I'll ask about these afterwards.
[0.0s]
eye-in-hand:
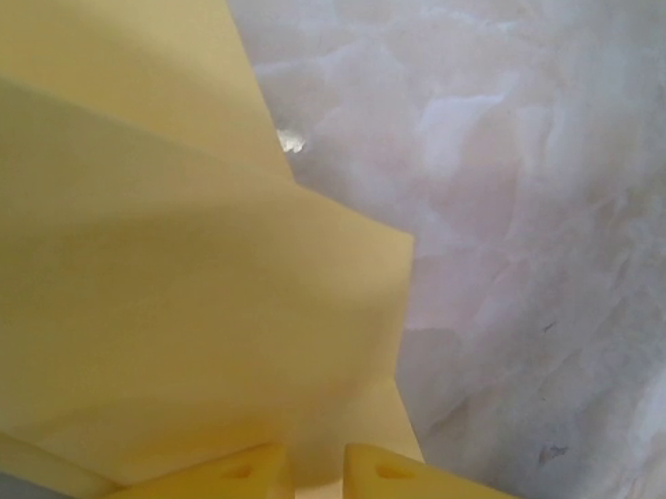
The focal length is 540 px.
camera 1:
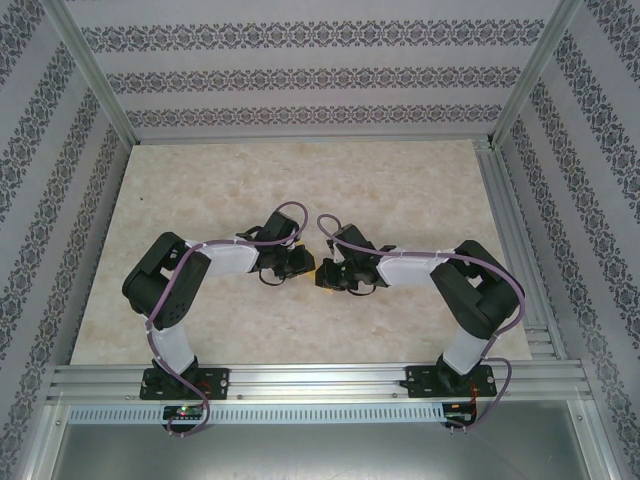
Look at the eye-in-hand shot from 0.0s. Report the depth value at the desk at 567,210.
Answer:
12.6 cm
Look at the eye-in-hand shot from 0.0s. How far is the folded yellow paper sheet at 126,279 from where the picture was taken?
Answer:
6.5 cm
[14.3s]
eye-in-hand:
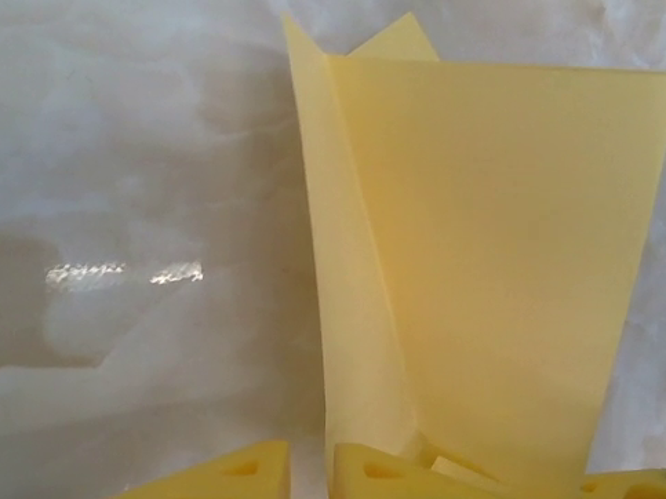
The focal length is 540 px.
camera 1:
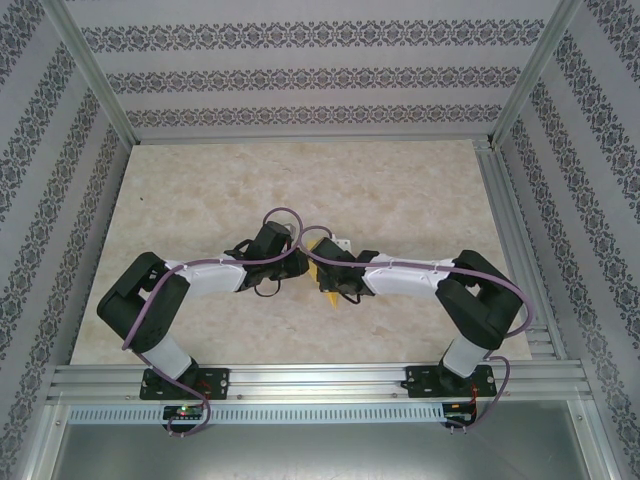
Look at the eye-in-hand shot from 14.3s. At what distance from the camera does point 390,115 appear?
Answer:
11.7 cm
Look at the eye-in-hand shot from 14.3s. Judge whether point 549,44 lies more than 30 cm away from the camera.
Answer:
no
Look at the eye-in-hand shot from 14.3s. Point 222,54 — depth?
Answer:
11.7 cm
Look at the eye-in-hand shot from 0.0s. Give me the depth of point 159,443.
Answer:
7.3 cm
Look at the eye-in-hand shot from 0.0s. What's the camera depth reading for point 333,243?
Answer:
8.3 cm
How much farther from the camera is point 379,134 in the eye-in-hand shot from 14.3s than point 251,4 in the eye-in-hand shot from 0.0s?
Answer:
5.0 cm
